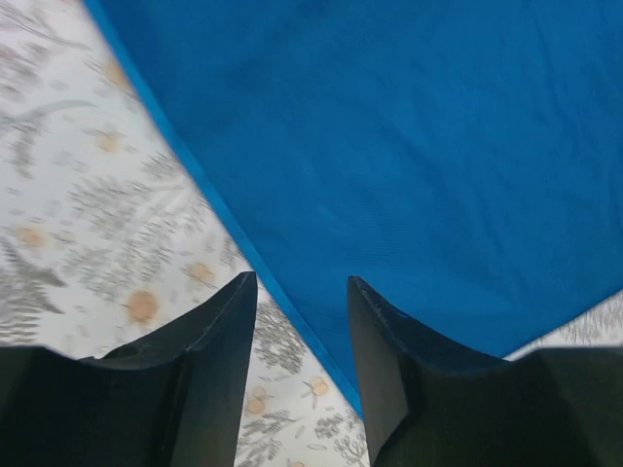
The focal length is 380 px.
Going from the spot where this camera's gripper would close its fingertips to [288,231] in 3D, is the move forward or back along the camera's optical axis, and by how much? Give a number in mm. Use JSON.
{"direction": "forward", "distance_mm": 104}

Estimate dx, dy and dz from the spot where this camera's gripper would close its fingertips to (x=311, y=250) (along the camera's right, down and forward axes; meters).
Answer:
(0.006, -0.009, 0.107)

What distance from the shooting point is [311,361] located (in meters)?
0.270

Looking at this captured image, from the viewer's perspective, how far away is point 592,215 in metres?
0.270

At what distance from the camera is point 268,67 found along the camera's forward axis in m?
0.233

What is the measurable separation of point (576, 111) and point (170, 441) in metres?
0.308

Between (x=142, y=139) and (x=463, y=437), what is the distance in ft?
0.786

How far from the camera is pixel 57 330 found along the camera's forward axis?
9.85 inches

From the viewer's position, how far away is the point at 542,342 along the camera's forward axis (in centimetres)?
28.4

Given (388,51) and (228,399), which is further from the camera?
(388,51)

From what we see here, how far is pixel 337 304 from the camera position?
26.5cm

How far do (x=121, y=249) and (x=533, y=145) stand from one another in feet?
0.930

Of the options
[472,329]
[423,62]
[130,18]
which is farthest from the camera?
[472,329]

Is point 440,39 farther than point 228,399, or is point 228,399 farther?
point 440,39

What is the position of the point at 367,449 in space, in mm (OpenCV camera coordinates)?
(16, 52, 93)

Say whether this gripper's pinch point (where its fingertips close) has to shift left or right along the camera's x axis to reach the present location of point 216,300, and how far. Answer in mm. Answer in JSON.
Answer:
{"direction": "left", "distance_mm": 24}

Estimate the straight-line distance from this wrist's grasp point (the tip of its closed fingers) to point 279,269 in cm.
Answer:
10.9

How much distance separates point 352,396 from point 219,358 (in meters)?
0.221

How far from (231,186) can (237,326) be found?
0.510ft

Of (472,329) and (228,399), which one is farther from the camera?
(472,329)

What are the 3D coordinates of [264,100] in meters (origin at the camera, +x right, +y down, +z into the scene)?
(-0.025, -0.085, 0.237)

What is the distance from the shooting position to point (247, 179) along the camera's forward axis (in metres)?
0.245

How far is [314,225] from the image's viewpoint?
0.834ft

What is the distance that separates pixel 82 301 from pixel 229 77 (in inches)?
6.79

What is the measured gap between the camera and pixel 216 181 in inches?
9.59

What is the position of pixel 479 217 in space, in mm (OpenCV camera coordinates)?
(121, -14, 262)

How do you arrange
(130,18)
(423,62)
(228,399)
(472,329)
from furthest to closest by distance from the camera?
(472,329), (423,62), (130,18), (228,399)
